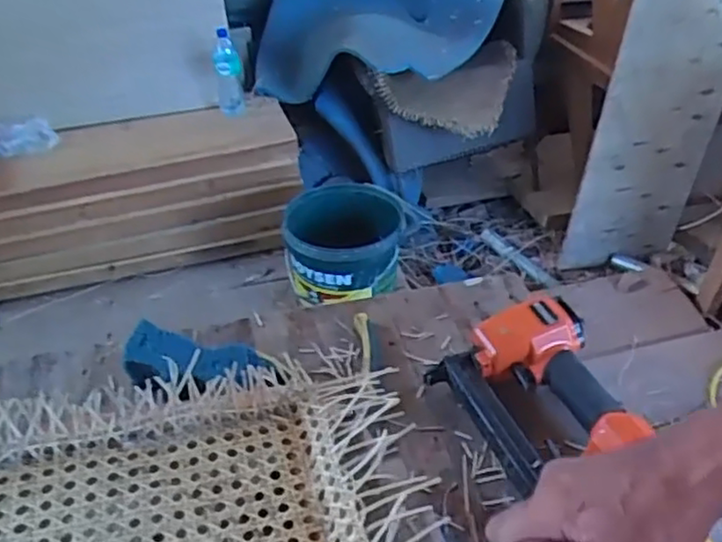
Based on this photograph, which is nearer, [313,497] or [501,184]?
[313,497]

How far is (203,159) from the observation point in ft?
5.57

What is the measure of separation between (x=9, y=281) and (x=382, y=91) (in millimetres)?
1074

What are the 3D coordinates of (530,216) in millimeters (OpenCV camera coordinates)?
(595, -193, 2372)

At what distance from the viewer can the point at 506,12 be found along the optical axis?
7.086ft

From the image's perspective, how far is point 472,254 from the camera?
2226 millimetres

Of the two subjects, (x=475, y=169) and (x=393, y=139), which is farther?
(x=475, y=169)

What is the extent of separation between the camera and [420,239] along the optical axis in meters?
2.20

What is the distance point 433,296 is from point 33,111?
4.306ft

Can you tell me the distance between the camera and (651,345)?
182.6cm

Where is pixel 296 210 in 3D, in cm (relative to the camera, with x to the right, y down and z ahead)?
(-15.1, -14.1, 159.0)

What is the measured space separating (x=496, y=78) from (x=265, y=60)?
2.430 feet

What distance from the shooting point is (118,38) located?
5.135ft

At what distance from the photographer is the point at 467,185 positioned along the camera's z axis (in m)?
2.43

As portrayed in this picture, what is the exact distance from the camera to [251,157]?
175.3cm

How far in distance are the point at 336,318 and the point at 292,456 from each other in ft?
0.92

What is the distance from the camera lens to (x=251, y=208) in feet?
6.08

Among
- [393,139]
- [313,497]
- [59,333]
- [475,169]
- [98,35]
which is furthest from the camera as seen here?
[475,169]

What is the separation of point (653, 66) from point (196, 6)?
128.6 cm

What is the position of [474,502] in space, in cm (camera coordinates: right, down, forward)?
(10.0, 20.5, 59.8)

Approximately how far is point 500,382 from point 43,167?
4.783 ft

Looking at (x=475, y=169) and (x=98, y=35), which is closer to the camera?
(x=98, y=35)

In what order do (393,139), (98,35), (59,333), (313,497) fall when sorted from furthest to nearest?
(393,139), (59,333), (98,35), (313,497)
